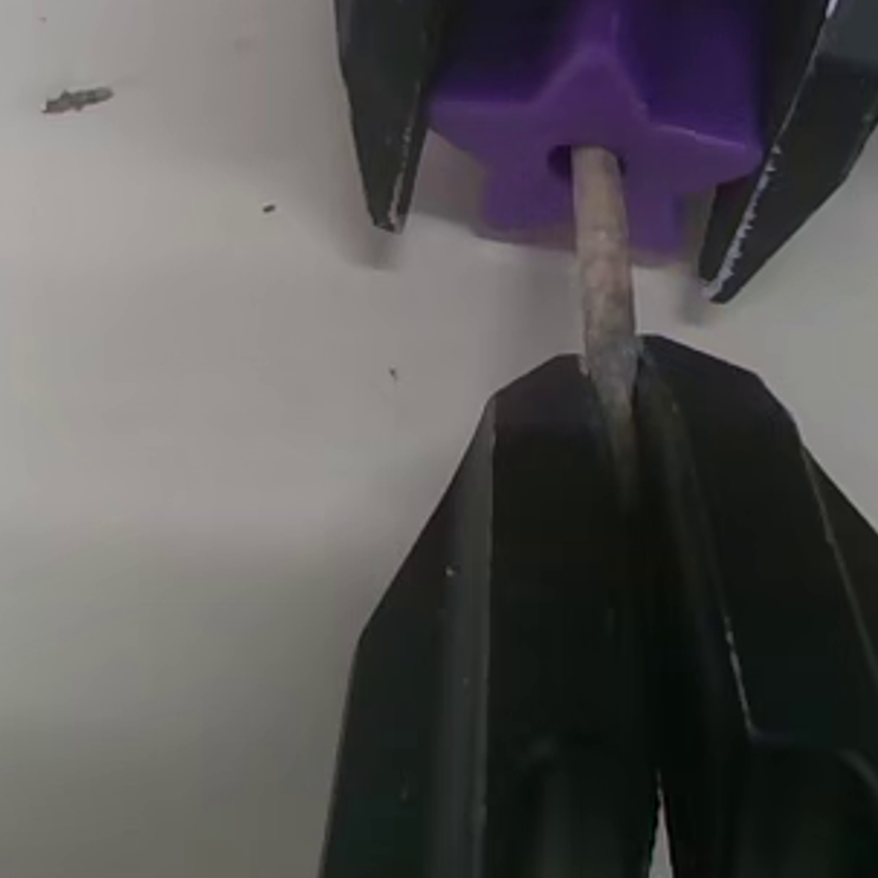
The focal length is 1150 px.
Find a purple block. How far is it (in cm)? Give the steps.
Position in the image: (609, 30)
Edges: (460, 18), (759, 56)
Apparent size = √((759 − 460)² + (56 − 18)²) = 301 px
True size ≈ 2.8 cm
Depth = focal length × true size / apparent size = 1150 × 2.8 / 301 = 10.7 cm
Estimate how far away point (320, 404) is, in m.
0.109
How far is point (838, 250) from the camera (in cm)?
12.1
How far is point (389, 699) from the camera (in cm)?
6.2
